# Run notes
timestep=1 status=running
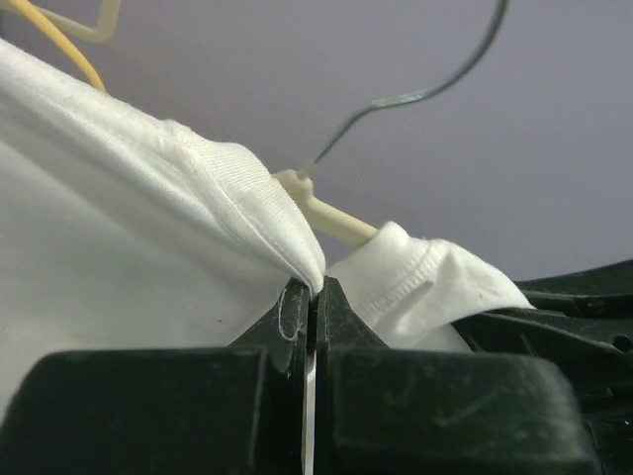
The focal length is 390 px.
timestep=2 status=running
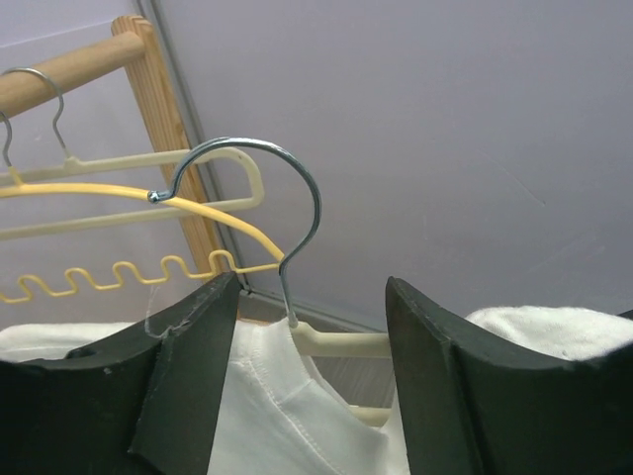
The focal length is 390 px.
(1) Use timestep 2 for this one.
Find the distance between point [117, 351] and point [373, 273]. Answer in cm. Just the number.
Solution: 68.1
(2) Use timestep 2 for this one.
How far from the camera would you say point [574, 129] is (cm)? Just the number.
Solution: 44.5
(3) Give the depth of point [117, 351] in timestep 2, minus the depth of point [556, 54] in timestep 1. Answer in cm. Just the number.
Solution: -36.4
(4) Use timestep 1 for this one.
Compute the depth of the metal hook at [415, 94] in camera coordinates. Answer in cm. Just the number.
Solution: 49.7
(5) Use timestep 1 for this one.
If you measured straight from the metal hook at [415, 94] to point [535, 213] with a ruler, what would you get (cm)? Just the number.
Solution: 24.7
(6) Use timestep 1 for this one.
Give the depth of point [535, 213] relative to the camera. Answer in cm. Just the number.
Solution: 55.6
